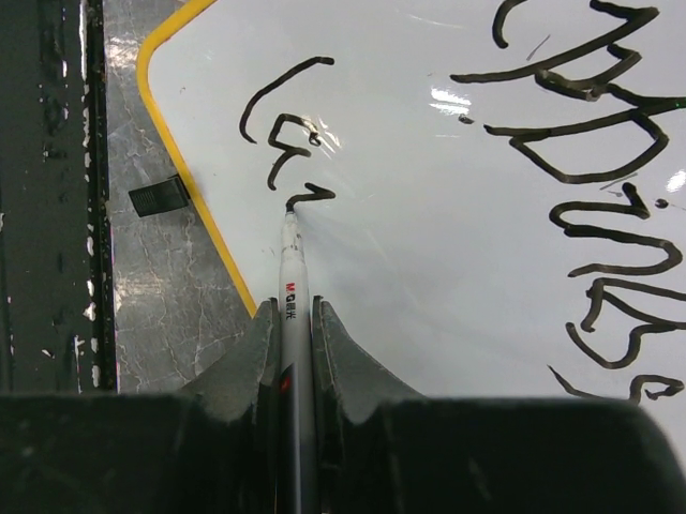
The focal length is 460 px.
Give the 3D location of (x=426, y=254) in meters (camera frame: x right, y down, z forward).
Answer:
(0.030, -0.001, 0.174)

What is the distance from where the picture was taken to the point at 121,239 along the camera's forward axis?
0.722ft

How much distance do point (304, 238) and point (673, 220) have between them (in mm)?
122

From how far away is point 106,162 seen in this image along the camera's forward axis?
0.700 feet

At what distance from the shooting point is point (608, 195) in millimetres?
143

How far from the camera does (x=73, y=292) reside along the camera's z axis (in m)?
0.216

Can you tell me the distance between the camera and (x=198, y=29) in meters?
0.172

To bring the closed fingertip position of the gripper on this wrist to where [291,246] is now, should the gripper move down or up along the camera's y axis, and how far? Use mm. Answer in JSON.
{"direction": "up", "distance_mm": 21}

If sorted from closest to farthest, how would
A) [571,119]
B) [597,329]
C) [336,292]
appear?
[571,119], [597,329], [336,292]

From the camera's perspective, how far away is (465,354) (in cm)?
18.4

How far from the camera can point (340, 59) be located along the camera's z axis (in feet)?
0.517

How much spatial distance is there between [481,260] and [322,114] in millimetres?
77

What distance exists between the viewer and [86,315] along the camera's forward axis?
0.220m

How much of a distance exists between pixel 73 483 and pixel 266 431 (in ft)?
0.195

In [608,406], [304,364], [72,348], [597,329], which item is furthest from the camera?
[72,348]

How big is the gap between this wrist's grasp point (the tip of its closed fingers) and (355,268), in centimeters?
4.6

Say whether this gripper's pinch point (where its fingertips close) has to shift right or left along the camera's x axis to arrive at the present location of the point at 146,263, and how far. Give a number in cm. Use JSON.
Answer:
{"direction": "left", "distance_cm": 8.5}

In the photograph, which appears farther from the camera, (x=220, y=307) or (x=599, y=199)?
(x=220, y=307)

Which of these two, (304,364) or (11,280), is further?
(11,280)

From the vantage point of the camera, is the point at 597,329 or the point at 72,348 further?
the point at 72,348

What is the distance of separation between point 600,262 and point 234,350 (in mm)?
118

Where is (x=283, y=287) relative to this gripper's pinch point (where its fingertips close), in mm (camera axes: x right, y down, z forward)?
(-6, -7, 5)

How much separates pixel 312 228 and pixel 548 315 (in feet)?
0.302

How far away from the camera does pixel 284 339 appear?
0.407 feet

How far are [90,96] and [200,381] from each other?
0.604 ft

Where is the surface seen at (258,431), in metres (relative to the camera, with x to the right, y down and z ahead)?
(-0.014, 0.029, 0.077)

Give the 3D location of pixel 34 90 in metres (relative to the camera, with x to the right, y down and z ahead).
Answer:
(-0.141, -0.076, 0.200)
